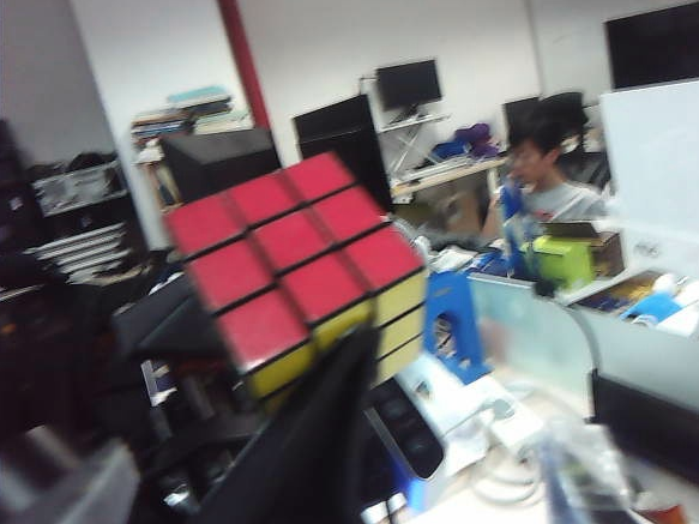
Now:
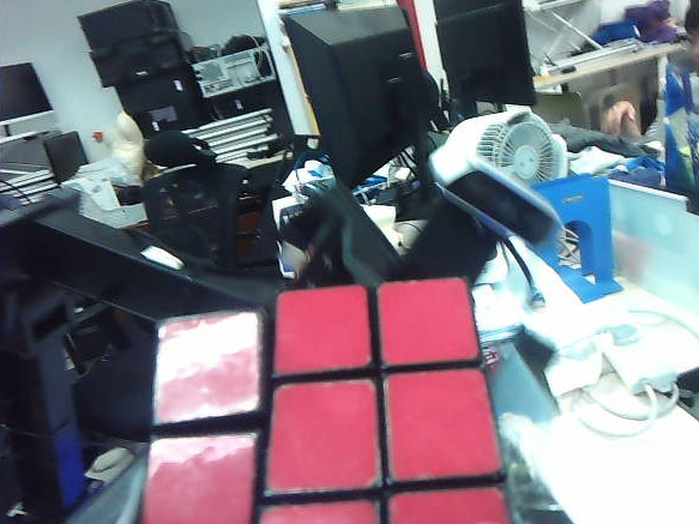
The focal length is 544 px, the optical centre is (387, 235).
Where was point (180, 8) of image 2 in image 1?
[19, 125]
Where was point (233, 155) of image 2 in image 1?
[80, 273]
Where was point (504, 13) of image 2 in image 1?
[361, 136]
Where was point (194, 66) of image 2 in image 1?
[34, 184]
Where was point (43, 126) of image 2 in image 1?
out of view
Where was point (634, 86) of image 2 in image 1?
[471, 195]
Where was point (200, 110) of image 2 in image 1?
[40, 229]
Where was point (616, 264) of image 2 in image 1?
[485, 347]
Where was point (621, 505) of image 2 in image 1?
out of view
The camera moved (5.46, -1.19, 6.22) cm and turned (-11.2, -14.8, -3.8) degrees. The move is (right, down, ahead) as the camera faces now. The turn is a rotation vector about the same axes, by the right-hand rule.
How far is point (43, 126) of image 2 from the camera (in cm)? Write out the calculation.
Same point in image 1: out of view, so can't triangulate
Depth ~ 339.8 cm
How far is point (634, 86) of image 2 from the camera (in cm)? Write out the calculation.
Same point in image 1: (471, 195)
Lens distortion: small
Corrected for the turn = (471, 195) rotated by (11.2, 14.8, 3.8) degrees = (637, 88)
Disparity in x = 637 - 634 = 3 px, too small to triangulate
Depth ~ 354.7 cm
